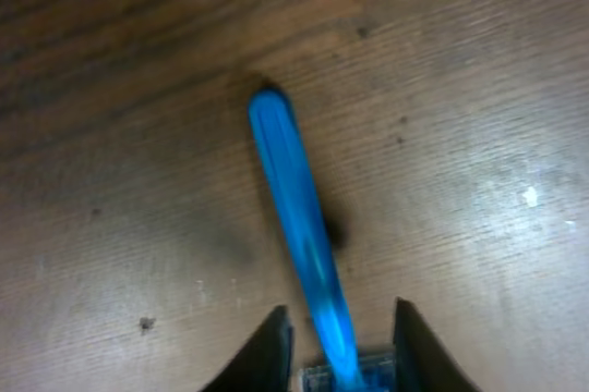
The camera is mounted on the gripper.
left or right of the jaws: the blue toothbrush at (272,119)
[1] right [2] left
2
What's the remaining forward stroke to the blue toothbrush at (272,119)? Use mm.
14 mm
